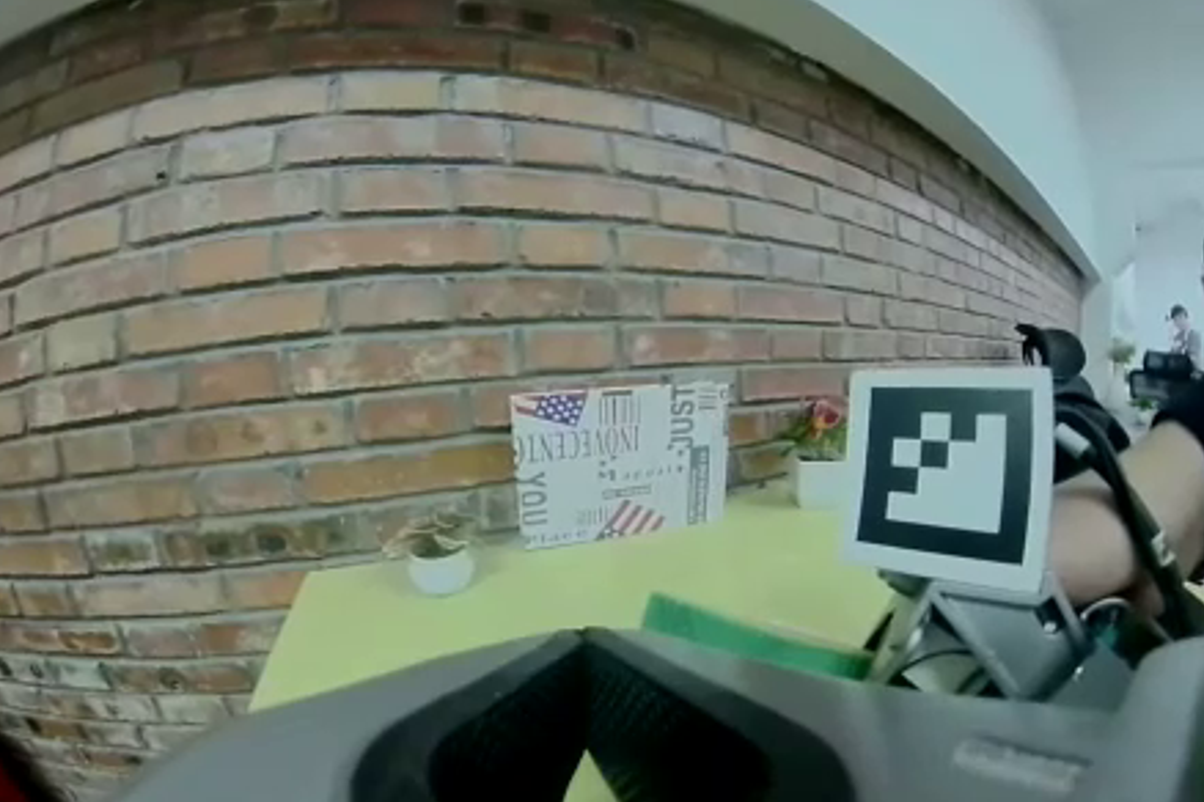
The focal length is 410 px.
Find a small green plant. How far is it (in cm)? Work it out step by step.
Position in the image: (438, 534)
Edges: (397, 535), (471, 535)
Apparent size = 471 - 397 = 74 px
Physical size ≈ 6.6 cm
Depth = focal length × physical size / apparent size = 410 × 6.6 / 74 = 36.6 cm
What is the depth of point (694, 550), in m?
0.427
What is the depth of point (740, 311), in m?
0.533
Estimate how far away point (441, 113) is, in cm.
37.0
